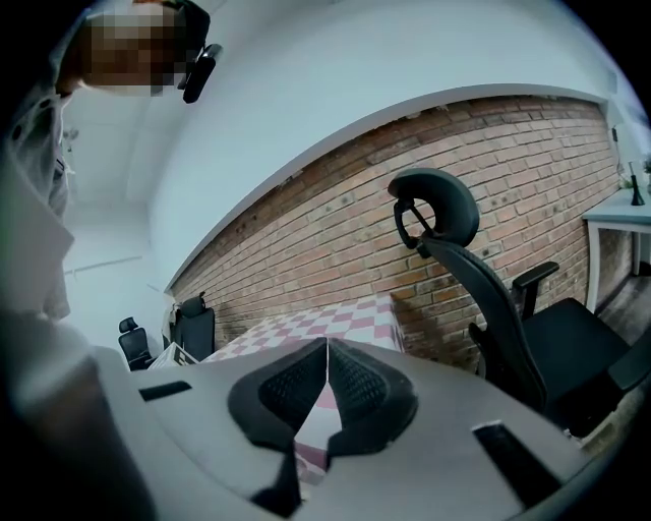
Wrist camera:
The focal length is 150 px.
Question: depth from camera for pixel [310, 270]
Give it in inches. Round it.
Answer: 31

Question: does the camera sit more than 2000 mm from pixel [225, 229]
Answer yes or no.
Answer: no

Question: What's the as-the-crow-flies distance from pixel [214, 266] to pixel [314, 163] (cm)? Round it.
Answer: 115

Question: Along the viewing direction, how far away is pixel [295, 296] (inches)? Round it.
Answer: 33

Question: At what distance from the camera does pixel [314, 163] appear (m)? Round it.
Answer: 0.67

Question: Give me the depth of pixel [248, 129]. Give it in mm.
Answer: 633

